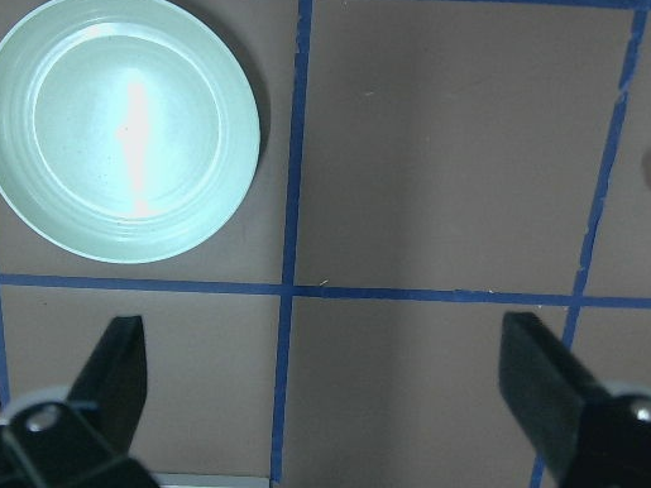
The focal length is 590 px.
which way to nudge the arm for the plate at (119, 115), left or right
left

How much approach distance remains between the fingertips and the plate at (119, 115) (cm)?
about 28.6 centimeters

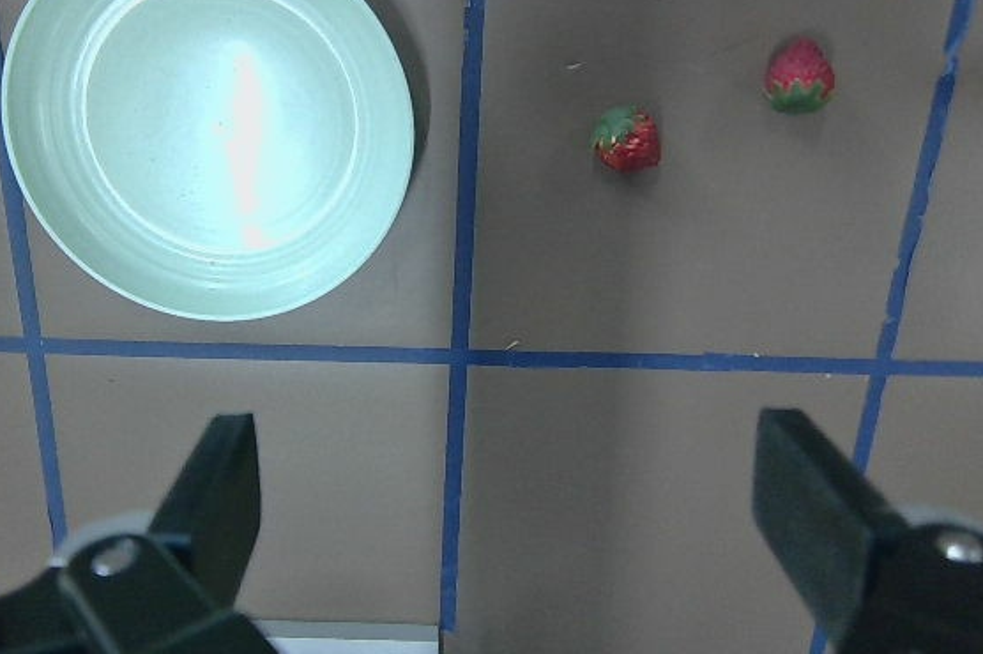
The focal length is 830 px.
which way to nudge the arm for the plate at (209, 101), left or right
left

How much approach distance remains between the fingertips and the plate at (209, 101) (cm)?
about 26.9 centimeters

